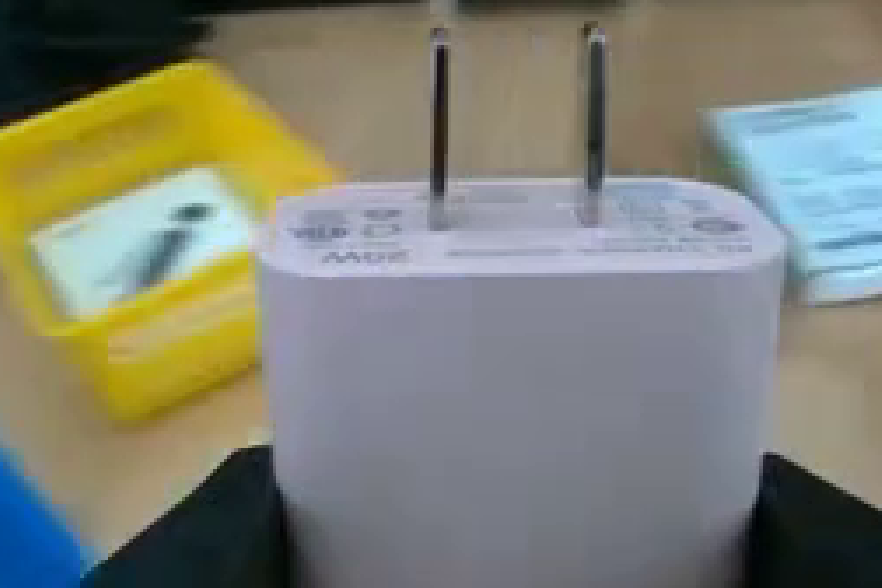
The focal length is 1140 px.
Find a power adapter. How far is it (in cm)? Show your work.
Position in the image: (519, 435)
Edges: (267, 379), (771, 379)
Apparent size = 771 − 267 = 504 px
Real size ≈ 3.9 cm
Depth = focal length × real size ÷ apparent size = 1140 × 3.9 ÷ 504 = 8.8 cm
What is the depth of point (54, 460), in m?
0.39
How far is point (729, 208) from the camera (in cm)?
9.4
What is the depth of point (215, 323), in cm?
38.4
